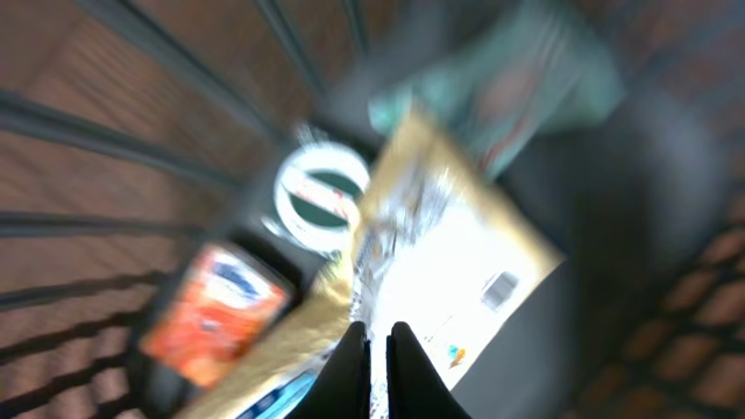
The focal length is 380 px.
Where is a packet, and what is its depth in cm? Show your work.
Pixel: (231, 302)
Opposite edges: (179, 374), (255, 261)
Size in pixels = sqrt((255 - 179)^2 + (374 - 261)^2) = 136 px
Physical size ≈ 7.6 cm
Distance = focal length * physical size / size in pixels = 380 * 7.6 / 136 = 21.2 cm
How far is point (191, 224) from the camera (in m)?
0.207
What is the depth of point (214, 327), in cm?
21.3
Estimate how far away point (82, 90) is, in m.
0.102
